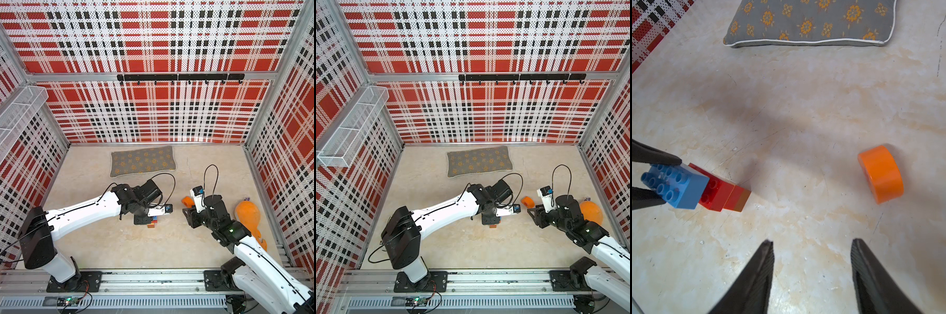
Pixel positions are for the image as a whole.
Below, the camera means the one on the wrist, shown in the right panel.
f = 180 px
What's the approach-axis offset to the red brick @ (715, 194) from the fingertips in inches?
3.7 in
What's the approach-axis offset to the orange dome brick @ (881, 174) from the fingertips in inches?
4.2 in
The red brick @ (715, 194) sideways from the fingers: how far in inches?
4.2 in left
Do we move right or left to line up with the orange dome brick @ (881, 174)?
right
